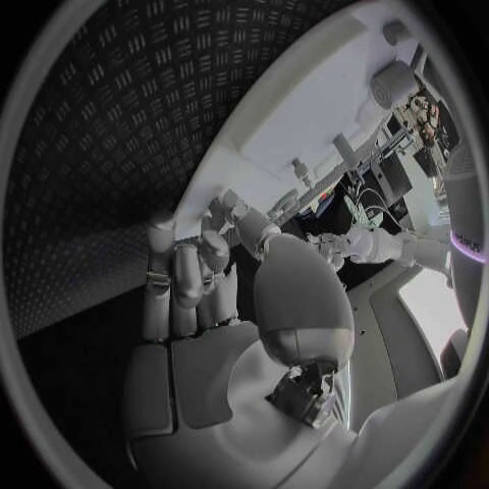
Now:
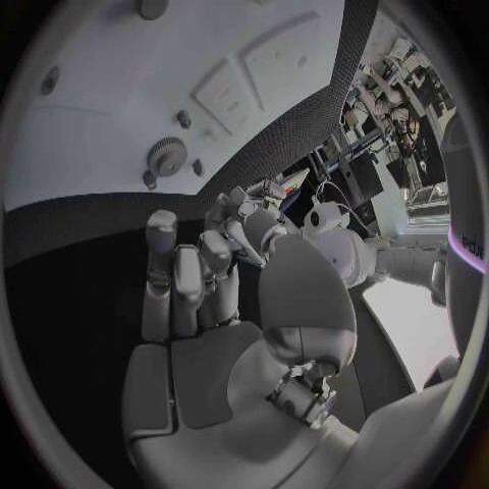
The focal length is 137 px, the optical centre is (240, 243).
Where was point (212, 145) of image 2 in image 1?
[305, 187]
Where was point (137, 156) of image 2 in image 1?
[274, 201]
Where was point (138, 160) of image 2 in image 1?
[273, 203]
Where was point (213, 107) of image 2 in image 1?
[320, 172]
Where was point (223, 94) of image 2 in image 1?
[327, 165]
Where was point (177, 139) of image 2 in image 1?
[296, 189]
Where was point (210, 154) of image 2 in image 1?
[301, 192]
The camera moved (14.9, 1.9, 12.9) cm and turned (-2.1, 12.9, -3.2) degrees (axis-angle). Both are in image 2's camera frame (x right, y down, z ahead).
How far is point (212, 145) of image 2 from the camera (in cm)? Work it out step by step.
Match in image 1: (305, 187)
Lens distortion: too large to triangulate
Estimated depth: about 21.5 cm
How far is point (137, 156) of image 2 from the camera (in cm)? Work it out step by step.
Match in image 1: (274, 201)
Lens distortion: too large to triangulate
Estimated depth: about 13.6 cm
